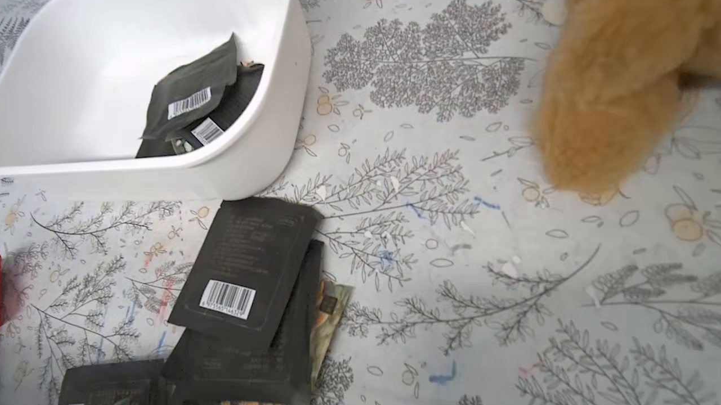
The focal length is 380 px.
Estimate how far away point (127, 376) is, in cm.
23.6
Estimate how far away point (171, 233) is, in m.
0.272
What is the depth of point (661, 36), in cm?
12.2
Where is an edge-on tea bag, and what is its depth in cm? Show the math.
Location: (187, 94)
Opposite edges: (146, 120), (237, 63)
Size in the image = sqrt((237 - 146)^2 + (120 - 63)^2) = 107 px
Physical size ≈ 8.0 cm
Depth = focal length * physical size / size in the image = 380 * 8.0 / 107 = 28.4 cm
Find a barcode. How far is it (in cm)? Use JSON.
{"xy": [228, 298], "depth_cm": 22.0}
